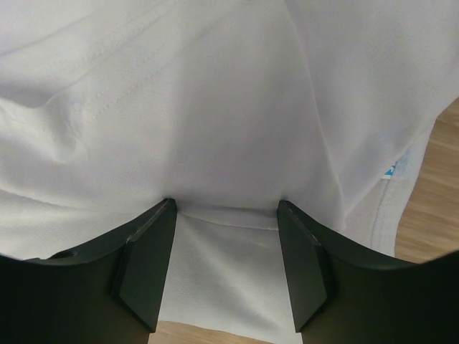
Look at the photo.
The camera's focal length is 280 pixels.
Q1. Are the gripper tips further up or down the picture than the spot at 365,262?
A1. Up

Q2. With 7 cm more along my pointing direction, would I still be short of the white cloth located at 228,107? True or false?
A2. False

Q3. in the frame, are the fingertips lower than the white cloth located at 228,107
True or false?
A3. True

